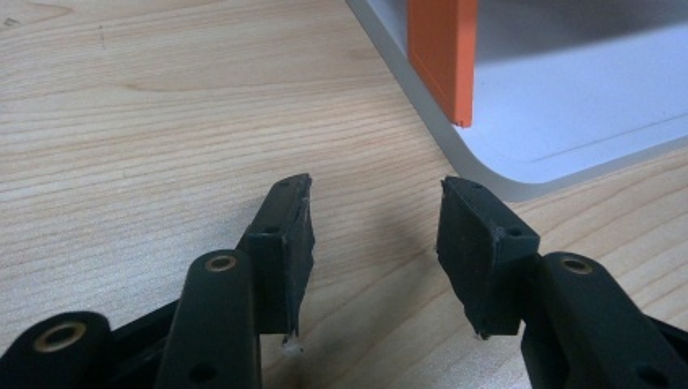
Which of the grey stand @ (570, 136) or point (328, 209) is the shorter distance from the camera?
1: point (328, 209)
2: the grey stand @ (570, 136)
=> 1: point (328, 209)
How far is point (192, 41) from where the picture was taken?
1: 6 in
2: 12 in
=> 1: 6 in
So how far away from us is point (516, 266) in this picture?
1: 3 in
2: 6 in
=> 1: 3 in
